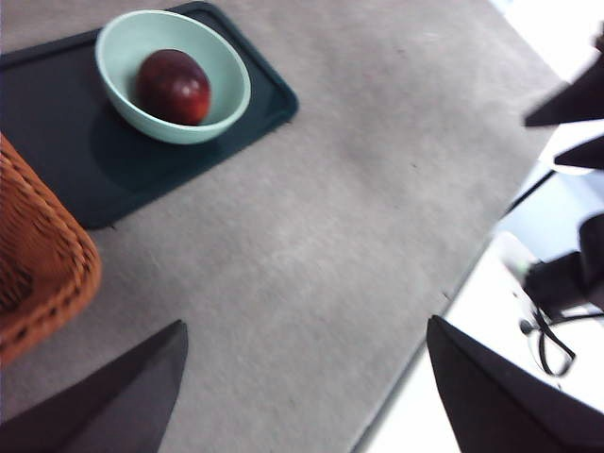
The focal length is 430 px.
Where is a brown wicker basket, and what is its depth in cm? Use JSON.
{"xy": [49, 259], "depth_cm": 26.6}
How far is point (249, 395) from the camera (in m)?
0.328
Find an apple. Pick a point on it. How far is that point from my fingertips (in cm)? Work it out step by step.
Where the fingertips would meet: pixel (312, 330), depth ~ 12.3 cm
Apple: pixel (173, 84), depth ~ 35.0 cm
Ahead = object depth - fingertip depth = 35.0 - 12.3 = 22.7 cm
Right of the fingertips ~ -11.2 cm
Down from the fingertips ~ -14.6 cm
Total distance = sqrt(ahead**2 + right**2 + down**2) = sqrt(22.7**2 + (-11.2)**2 + (-14.6)**2) = 29.2 cm
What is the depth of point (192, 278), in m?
0.346
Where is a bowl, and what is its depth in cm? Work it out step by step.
Pixel: (137, 33)
Edge pixels: (114, 19), (225, 129)
Apparent span = sqrt((225 - 114)**2 + (129 - 19)**2) = 156 px
Actual span ~ 12.3 cm
Depth = focal length * actual span / apparent span = 430 * 12.3 / 156 = 33.9 cm
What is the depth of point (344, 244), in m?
0.430
